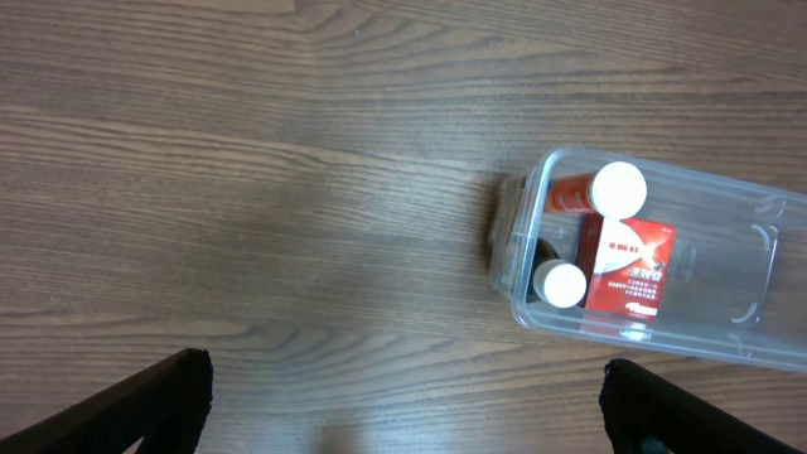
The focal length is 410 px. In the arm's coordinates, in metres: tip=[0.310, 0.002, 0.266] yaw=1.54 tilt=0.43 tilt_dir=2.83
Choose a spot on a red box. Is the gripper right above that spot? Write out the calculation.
Red box: at (626, 246)
Where the gripper would land: (364, 252)
Error right in the image ≈ 0.225 m
Error up in the image ≈ 0.009 m
Image right, in the arm's axes = (cos(yaw), sin(yaw)) = (cos(1.54), sin(1.54)) = (0.031, 1.000)
Image up, in the arm's axes = (-sin(yaw), cos(yaw)) = (-1.000, 0.031)
Move = error right * image right + error up * image up = 0.225 * (0.031, 1.000) + 0.009 * (-1.000, 0.031) = (-0.002, 0.225) m
Goal = tip + move = (0.310, 0.002) + (-0.002, 0.225) = (0.308, 0.227) m
Length of the move = sqrt((-0.002)^2 + 0.225^2) = 0.225 m
Lined up (within 0.02 m)? 0.225 >= 0.02, so no
